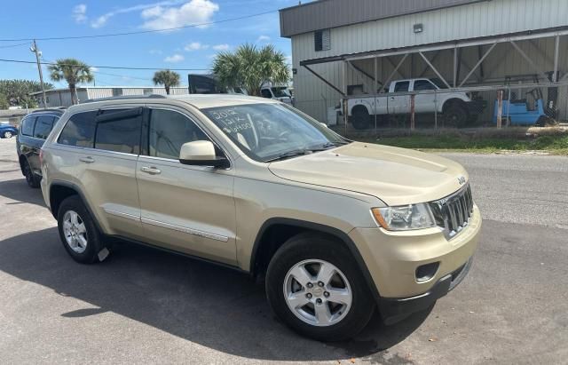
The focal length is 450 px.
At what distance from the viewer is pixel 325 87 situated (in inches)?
992

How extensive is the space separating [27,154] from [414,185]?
9.58 m

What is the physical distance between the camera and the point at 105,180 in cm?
452

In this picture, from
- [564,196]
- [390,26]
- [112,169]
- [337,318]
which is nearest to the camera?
[337,318]

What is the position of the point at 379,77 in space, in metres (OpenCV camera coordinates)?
(5.05, -5.55, 23.64)

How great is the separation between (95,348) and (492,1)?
827 inches

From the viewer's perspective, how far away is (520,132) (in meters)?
13.9

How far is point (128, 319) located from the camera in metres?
3.72

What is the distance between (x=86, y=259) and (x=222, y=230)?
2.26 metres

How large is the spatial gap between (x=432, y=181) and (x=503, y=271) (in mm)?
1808

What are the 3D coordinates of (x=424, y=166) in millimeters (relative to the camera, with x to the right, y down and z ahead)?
(1109, -126, 3520)

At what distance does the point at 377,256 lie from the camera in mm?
2842

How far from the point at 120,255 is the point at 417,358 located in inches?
144

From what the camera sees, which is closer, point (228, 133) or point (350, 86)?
point (228, 133)

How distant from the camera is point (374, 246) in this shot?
283 cm

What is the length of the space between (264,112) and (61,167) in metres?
2.46

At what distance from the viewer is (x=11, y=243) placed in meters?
6.00

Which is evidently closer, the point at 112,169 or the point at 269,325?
the point at 269,325

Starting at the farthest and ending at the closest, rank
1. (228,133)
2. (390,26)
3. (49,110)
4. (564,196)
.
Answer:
(390,26), (49,110), (564,196), (228,133)

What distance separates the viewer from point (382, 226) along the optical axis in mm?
2816

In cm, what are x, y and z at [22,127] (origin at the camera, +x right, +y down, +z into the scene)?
(-607, -128, 1037)

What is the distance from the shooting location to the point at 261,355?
3.11m
